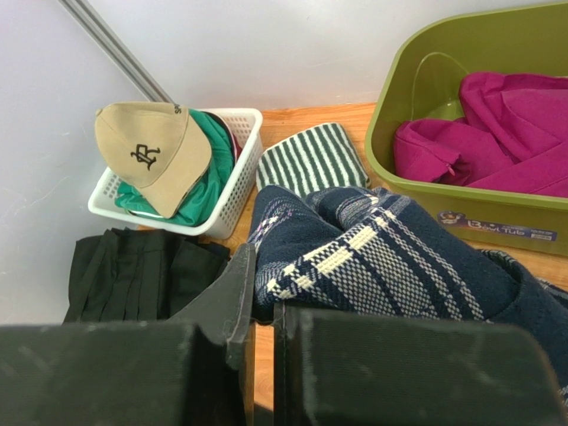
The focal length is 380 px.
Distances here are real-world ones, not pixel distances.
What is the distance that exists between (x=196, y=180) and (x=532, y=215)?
1.517 ft

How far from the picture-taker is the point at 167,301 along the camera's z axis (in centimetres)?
59.6

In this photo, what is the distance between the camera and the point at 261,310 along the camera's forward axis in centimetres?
9.4

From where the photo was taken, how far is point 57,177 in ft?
2.37

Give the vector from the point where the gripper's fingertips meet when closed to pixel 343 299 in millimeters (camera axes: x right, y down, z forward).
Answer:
(23, 4, -57)

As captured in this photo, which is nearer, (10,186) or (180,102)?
(10,186)

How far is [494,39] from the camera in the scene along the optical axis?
1.761 feet

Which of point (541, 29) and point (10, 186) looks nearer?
point (541, 29)

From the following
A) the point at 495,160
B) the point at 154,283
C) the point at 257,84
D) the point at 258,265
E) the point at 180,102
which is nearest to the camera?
the point at 258,265

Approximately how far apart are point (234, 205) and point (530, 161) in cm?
42.6

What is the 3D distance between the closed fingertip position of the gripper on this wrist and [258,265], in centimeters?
3.6

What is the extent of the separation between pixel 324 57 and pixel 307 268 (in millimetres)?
658

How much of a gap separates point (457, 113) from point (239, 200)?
0.38m

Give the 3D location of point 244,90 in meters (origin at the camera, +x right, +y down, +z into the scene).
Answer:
(-0.086, -0.265, 0.823)

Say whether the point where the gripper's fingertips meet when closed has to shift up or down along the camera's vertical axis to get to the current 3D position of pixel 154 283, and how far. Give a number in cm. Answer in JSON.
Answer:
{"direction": "down", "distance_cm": 9.5}

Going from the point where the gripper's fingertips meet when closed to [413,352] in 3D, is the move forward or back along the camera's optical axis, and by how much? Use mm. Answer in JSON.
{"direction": "back", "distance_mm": 116}

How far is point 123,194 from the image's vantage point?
73.9cm

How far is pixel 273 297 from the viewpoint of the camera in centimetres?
9.1

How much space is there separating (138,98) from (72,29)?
0.19m

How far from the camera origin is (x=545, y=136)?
0.46 m

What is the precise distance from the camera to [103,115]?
645mm

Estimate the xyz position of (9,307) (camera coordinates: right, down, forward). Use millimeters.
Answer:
(-500, 172, 663)

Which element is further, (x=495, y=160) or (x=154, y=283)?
(x=154, y=283)

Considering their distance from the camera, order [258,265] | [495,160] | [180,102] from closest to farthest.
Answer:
[258,265] < [495,160] < [180,102]

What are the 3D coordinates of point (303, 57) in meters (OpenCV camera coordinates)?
(0.035, -0.284, 0.698)

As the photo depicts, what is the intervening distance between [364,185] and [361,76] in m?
0.23

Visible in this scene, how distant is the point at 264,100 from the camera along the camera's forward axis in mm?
830
